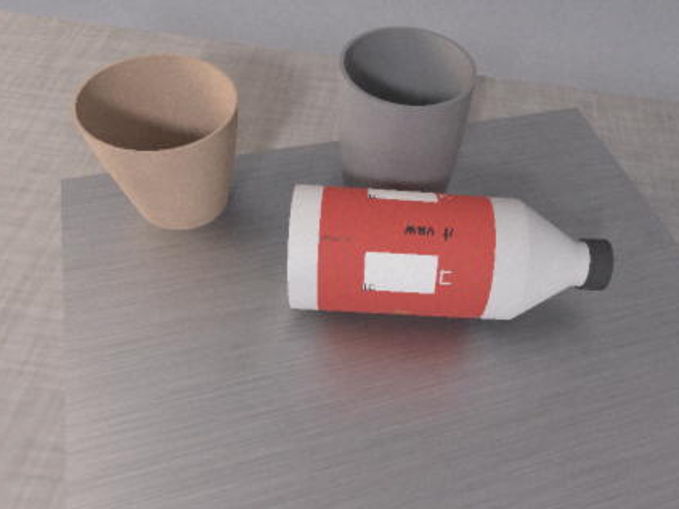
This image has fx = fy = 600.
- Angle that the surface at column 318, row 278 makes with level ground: 67°
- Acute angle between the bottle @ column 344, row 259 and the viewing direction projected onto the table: 88°
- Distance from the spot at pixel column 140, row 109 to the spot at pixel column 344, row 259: 18.0 cm
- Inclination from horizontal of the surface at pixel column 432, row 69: 90°
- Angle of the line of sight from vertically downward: 40°
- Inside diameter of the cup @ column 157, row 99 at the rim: 8.5 cm
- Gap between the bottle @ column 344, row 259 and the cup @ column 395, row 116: 1.2 cm
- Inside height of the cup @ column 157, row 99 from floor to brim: 7.1 cm
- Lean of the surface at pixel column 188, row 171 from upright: 10°
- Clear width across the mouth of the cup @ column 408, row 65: 7.3 cm
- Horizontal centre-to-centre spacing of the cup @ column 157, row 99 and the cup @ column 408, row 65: 14.0 cm
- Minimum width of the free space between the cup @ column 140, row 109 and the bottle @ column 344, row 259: 4.7 cm
